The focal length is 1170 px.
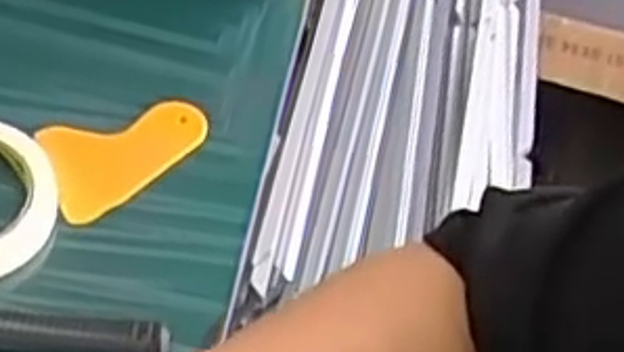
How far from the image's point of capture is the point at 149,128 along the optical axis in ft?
2.250

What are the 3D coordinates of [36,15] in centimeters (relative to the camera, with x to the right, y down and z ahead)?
(-19.2, -11.2, 80.0)

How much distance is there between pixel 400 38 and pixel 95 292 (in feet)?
1.205

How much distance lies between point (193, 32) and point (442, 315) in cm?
42.6

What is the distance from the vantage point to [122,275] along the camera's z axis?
1043 millimetres

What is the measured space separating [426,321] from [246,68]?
420 millimetres

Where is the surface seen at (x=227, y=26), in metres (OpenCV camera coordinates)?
(-0.058, -0.102, 0.792)

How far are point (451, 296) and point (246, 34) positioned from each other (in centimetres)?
40.8

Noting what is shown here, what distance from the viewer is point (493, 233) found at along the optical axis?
0.458 metres

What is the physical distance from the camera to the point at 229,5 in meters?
0.789

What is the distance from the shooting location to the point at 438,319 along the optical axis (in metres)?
0.412

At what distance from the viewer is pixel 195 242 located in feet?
3.349

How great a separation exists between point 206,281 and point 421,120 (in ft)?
0.843

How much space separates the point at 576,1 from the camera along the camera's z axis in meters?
1.700

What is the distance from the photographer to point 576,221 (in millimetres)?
396

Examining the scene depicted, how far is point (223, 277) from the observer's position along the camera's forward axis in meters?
1.053

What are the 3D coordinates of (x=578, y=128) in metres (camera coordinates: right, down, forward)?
(0.276, -0.050, 1.245)
